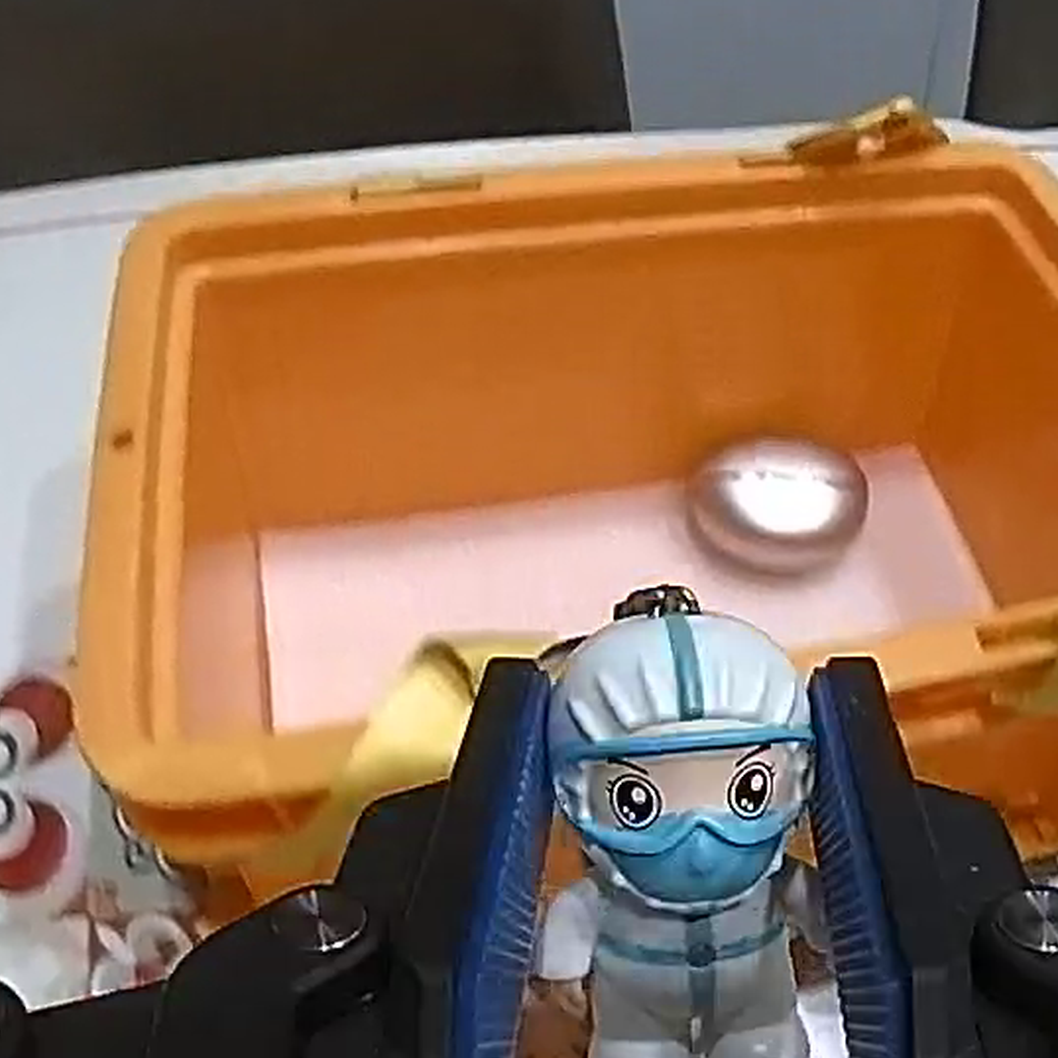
If you stood where the camera is, facing the same way, which way, right or left, would you turn your head to look straight at the shiny metal ball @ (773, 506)?
Answer: right
With +z pointing forward from the camera, does the shiny metal ball have the lesser z coordinate compared with the toy figurine?
Answer: no
Switching sharp focus from the toy figurine to the shiny metal ball, should the focus distance move nearer or farther?
Answer: farther
If the camera were level and pointing due south, would the shiny metal ball be toward the east or west?
Answer: west
